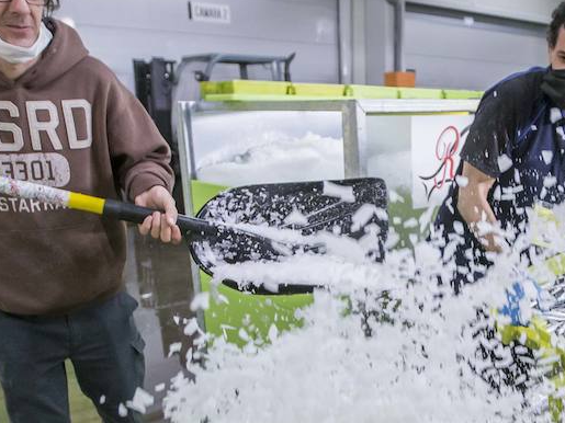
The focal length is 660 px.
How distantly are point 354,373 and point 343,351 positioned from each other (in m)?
0.15

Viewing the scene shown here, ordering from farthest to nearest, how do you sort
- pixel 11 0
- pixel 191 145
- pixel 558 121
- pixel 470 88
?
pixel 470 88, pixel 191 145, pixel 558 121, pixel 11 0

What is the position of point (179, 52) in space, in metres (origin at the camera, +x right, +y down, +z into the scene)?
(-1.21, -2.02, 9.80)

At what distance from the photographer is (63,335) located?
2657mm

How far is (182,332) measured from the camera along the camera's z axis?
239 inches

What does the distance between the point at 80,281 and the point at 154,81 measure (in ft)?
21.7

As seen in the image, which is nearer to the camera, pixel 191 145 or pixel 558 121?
pixel 558 121

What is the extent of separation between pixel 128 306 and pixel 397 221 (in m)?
2.09

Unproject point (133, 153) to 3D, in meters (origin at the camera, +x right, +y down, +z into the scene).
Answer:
(-0.51, -0.19, 2.70)

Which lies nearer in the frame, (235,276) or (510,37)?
(235,276)

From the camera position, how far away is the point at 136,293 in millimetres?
7370

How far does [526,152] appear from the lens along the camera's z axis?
9.68 feet

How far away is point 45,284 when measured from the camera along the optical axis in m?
2.58

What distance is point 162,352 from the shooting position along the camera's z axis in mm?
5757

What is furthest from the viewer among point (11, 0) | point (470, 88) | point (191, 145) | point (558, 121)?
point (470, 88)

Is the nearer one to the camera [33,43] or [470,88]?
[33,43]

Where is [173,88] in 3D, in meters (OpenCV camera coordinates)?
(-1.19, -1.43, 9.01)

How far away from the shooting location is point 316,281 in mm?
2730

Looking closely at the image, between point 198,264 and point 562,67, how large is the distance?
5.83 ft

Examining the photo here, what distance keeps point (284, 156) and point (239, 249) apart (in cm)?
175

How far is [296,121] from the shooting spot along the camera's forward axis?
14.9ft

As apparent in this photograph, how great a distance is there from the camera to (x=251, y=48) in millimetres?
10423

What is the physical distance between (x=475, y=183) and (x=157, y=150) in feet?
4.13
